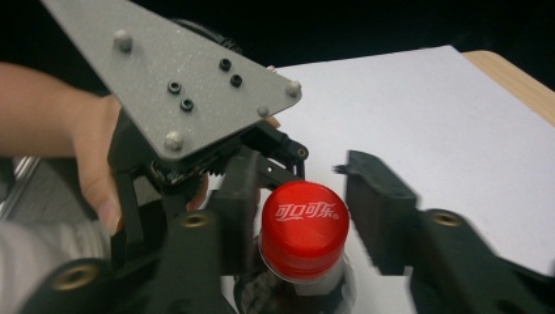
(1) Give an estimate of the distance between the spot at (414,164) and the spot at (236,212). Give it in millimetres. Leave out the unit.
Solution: 327
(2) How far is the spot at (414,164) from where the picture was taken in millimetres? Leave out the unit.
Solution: 346
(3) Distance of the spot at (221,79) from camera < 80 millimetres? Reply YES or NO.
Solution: NO
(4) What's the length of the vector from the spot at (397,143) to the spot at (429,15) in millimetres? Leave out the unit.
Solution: 1125
